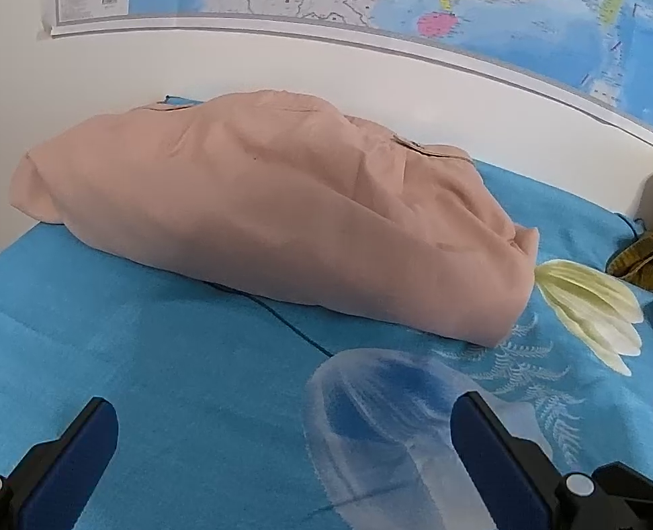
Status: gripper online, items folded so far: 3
- Does the camera see the blue flowered cloth seen at x=147, y=358 at a greater distance than the surface at x=532, y=229?
- No
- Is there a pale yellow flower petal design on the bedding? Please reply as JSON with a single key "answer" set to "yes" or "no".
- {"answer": "yes"}
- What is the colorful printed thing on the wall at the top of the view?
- It looks like a map with blue seas and colored land areas.
- Say how far the folded peach-pink garment seen at x=275, y=217 is from the surface at x=291, y=263.
- Roughly 1.1 inches
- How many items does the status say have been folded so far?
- The status says 3 items have been folded so far.
- i need the depth for the surface at x=348, y=163
- Roughly 9.6 inches
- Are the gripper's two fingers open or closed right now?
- The gripper's fingers are open, with a wide gap between them.
